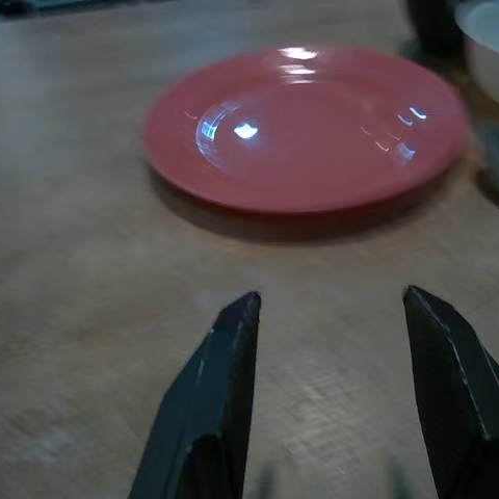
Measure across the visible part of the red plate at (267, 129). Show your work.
True size ≈ 19.0 cm
Edges: (146, 129), (467, 129)
Size in the image = 467 - 146 = 321 px
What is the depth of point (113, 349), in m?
0.174
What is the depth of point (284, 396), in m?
0.157
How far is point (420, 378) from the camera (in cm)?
9.3
